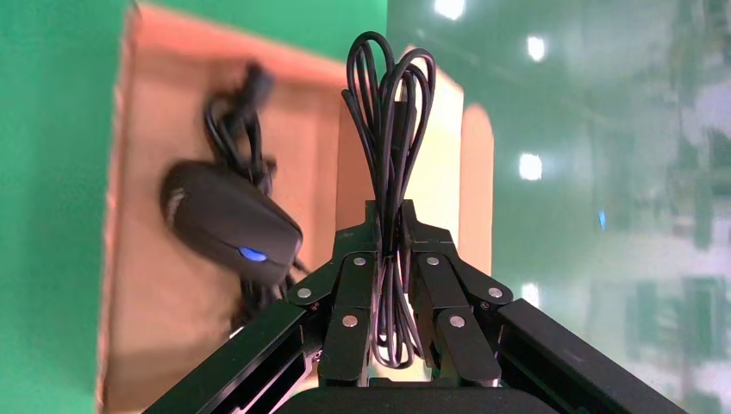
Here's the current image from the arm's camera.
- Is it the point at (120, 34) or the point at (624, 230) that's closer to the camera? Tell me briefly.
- The point at (120, 34) is closest.
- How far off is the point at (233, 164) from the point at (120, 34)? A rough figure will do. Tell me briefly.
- About 11 centimeters, straight-line.
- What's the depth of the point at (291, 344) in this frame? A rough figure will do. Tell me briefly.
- Roughly 9 centimeters.
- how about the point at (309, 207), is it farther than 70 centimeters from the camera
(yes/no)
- no
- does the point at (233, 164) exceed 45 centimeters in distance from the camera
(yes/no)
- no
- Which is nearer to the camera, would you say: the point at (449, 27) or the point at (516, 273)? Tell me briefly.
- The point at (449, 27), by the look of it.
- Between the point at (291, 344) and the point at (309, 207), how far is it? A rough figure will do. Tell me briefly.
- About 23 centimeters.
